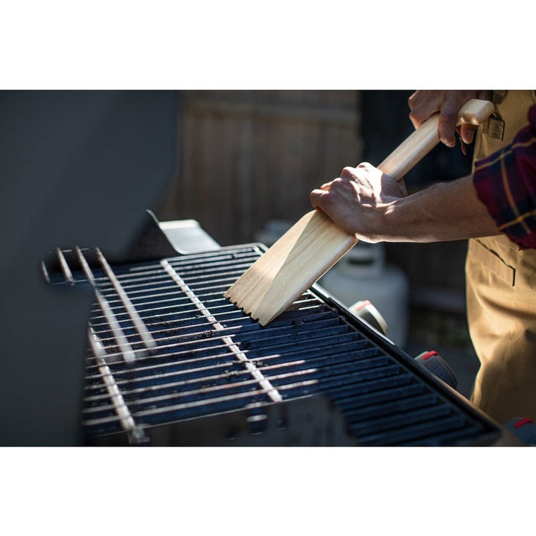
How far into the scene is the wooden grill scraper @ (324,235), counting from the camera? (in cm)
About 132.0 cm

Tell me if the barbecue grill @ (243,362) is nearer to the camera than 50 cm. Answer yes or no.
No

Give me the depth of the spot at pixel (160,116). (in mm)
About 944 mm

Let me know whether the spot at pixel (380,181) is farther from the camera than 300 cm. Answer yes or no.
No

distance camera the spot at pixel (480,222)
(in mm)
About 1103 mm

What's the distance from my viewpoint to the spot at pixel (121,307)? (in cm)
About 128.4 cm

